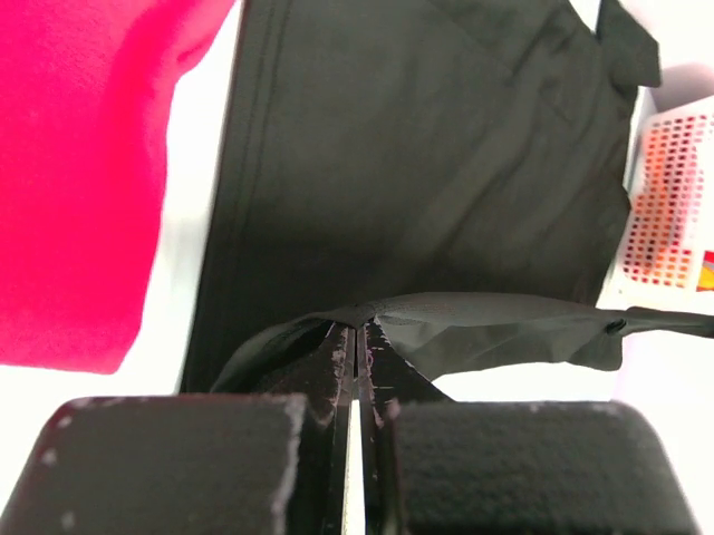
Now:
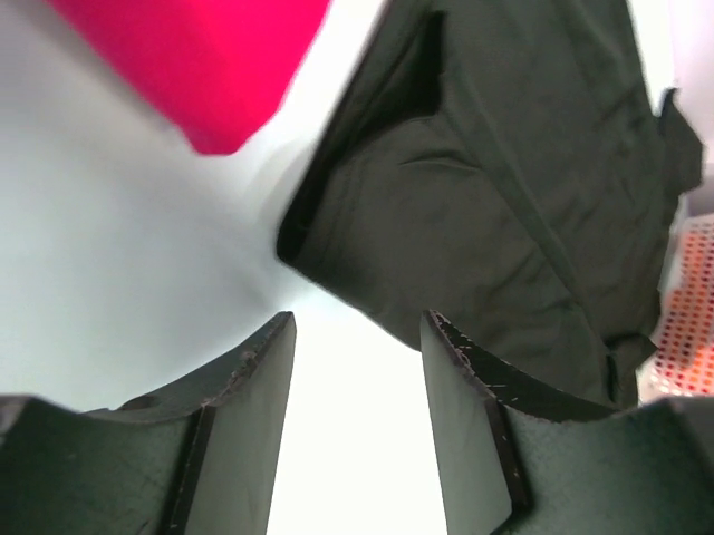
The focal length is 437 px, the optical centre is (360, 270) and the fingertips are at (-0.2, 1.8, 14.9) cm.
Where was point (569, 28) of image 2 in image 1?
[448, 11]
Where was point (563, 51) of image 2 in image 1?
[448, 35]
